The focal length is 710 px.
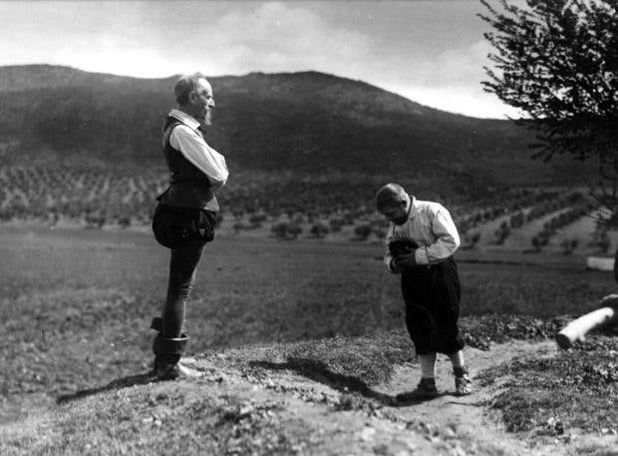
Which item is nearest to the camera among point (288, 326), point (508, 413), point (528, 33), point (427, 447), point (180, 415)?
point (427, 447)

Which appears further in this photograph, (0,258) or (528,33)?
(0,258)

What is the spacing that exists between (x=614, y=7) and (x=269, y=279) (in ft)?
50.0

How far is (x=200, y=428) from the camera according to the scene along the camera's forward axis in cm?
668

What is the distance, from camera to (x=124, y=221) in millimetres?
42969

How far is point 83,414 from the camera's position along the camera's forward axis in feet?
25.1

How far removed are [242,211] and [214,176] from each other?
3908cm

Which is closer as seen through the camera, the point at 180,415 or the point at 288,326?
the point at 180,415

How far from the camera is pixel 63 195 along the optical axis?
51.5m

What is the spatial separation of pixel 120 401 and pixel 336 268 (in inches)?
789

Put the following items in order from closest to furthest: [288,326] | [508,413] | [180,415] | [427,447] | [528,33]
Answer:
1. [427,447]
2. [180,415]
3. [508,413]
4. [528,33]
5. [288,326]

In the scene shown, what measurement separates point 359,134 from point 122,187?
2946 centimetres

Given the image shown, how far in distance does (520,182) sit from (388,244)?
53763 mm

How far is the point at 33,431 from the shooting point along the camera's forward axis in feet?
24.7

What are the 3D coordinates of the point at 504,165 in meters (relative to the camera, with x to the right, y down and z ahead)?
(18.34, -5.88, 66.44)

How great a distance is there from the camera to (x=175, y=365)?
27.7ft

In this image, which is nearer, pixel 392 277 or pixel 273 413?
pixel 273 413

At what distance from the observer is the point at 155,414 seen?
7.20m

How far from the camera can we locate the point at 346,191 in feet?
174

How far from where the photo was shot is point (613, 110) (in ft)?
46.4

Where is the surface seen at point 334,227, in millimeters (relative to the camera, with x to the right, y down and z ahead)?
(1479, -58, 41281)

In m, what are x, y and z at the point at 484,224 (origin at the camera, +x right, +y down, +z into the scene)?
(9.82, -0.22, 39.62)

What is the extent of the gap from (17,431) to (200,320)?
12.5 m
